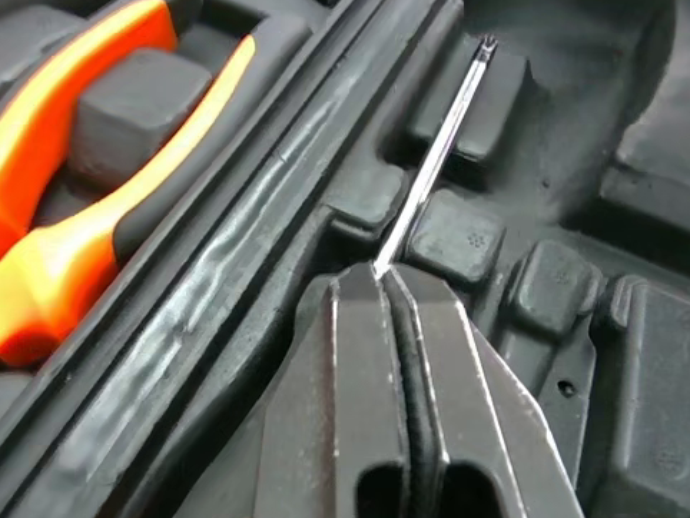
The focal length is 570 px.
Q1. What's the distance to the spot at (100, 510) from the camera position? Answer in millimeters. Return JSON.
A1. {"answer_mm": 76}

Q2. What's nearer the camera in this picture, the spot at (245, 228) or the spot at (414, 474)? Return JSON.
A2. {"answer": "spot at (414, 474)"}

Q3. Estimate how far from the lens the spot at (547, 243) is. Answer in millimeters. Return JSON.
A3. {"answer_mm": 116}

Q4. Tell me how far into the scene the spot at (559, 92) sits, measured from the camera. Answer in millimeters. Return JSON.
A4. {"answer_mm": 164}

